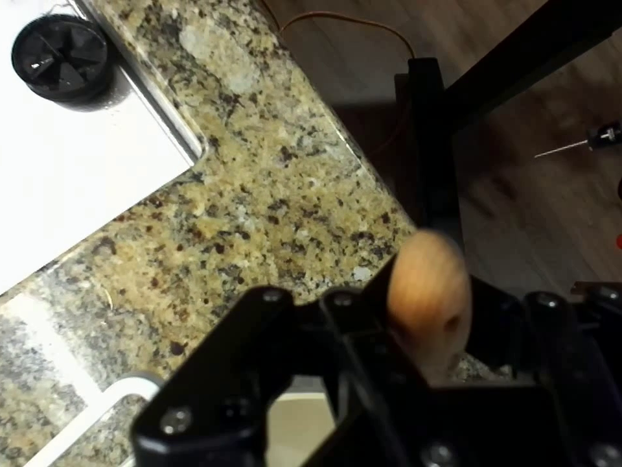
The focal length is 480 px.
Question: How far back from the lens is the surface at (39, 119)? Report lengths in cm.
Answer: 47.2 centimetres.

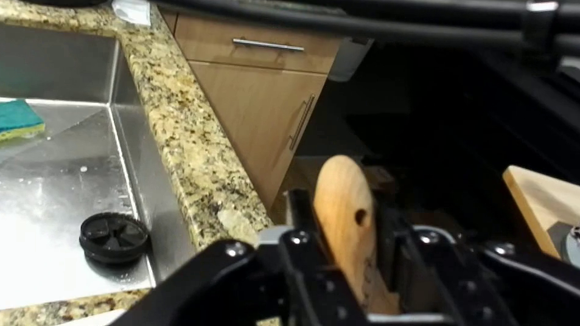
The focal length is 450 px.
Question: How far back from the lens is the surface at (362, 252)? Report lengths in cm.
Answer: 14.7 centimetres.

